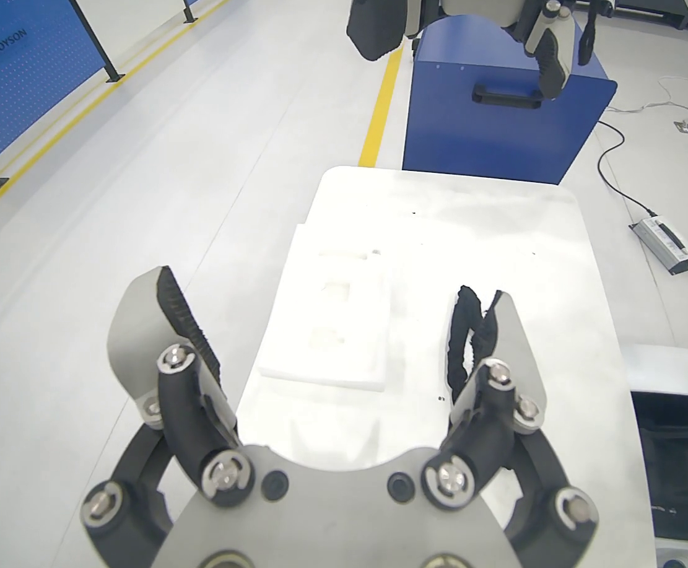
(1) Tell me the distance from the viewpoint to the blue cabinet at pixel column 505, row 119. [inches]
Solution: 25.3 inches
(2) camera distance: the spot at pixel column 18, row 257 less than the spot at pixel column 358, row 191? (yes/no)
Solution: no
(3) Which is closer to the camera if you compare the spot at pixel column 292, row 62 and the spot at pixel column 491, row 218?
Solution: the spot at pixel column 491, row 218
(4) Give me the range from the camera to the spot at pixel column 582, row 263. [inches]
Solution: 22.2 inches
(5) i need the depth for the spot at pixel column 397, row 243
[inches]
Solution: 24.4 inches
